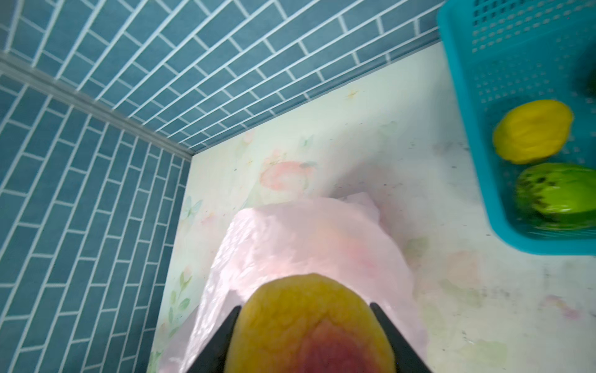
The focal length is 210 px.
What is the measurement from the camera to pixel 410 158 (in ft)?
1.251

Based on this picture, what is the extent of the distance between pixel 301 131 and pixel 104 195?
614 mm

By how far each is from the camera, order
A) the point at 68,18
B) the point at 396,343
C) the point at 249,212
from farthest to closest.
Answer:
the point at 68,18 → the point at 249,212 → the point at 396,343

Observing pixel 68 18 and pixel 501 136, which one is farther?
pixel 68 18

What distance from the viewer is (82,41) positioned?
0.468 m

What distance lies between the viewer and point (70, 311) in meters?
0.535

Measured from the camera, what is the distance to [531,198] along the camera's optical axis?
23.8cm

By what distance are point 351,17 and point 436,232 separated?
404mm

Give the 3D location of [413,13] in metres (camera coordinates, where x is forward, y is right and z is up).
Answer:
(0.399, 0.210, 0.321)

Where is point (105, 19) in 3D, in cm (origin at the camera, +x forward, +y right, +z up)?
(42.8, -40.0, 33.2)

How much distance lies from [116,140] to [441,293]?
0.924m

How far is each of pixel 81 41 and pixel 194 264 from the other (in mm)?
564

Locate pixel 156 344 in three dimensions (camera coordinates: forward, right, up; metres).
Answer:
(0.614, -0.430, -0.413)

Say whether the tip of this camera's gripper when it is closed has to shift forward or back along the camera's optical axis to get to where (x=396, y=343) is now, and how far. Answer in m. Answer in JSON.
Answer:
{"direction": "back", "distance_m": 0.024}

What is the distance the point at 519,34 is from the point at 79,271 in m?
1.055

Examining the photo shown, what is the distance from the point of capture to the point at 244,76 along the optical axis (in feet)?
1.773

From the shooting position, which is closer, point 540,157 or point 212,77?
point 540,157

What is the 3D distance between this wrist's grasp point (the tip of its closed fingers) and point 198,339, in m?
0.160

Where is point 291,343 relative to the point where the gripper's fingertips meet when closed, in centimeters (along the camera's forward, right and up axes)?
(-3.3, -0.2, 1.0)

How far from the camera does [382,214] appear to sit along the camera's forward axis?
0.378 metres

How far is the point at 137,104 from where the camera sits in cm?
63.7

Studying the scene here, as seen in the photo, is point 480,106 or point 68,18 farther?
point 68,18

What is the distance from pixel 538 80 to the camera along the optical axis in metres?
0.313

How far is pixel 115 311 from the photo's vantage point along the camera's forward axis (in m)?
0.609

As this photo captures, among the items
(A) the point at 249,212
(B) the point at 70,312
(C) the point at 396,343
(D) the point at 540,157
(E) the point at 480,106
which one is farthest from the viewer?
(B) the point at 70,312

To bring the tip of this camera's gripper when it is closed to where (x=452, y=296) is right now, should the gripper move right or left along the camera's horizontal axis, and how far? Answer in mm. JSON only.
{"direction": "right", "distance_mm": 212}

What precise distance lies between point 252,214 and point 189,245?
1.933 feet
